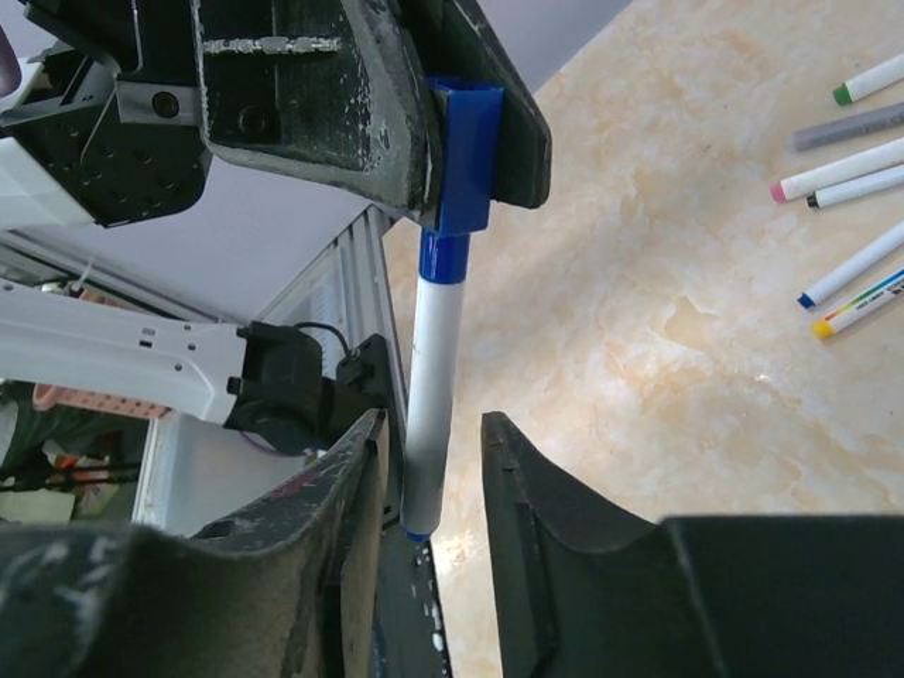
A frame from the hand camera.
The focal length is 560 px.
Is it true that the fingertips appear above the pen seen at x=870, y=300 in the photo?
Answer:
no
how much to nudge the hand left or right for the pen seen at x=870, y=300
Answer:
right 21.5 centimetres
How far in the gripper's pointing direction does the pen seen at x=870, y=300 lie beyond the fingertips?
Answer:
11.2 centimetres
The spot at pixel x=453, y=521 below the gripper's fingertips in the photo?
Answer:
yes
